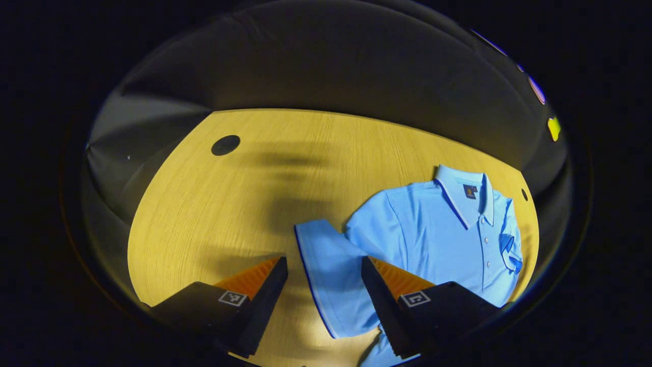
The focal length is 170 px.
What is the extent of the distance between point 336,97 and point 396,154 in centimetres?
15.7

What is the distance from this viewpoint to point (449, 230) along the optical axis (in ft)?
0.532

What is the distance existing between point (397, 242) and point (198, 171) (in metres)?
0.306

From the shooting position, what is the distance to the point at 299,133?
0.259 meters

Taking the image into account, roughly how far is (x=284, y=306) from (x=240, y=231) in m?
0.105

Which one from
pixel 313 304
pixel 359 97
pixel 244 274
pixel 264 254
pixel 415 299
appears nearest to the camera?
pixel 415 299

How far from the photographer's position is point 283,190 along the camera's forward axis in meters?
0.195

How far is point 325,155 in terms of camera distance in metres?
0.233

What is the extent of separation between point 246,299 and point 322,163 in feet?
0.653

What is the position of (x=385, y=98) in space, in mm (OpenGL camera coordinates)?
(108, 183, -237)

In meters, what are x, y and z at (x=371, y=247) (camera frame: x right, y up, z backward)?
(0.047, -0.070, -0.154)

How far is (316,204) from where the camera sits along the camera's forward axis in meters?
0.187

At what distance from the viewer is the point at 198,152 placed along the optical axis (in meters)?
0.230

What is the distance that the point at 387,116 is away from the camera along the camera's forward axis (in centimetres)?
28.1

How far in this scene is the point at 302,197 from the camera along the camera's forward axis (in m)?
0.191

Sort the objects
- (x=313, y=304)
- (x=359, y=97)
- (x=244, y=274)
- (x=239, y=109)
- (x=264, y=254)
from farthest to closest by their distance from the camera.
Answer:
(x=239, y=109) → (x=359, y=97) → (x=264, y=254) → (x=313, y=304) → (x=244, y=274)

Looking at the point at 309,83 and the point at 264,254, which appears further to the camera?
the point at 309,83

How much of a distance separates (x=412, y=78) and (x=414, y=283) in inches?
11.80

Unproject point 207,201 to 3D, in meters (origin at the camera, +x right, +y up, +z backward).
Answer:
(-0.159, -0.020, -0.177)

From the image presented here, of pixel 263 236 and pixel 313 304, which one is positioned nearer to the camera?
pixel 313 304

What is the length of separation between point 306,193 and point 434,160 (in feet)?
0.778

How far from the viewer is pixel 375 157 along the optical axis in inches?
9.35

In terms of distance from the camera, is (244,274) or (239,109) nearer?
(244,274)
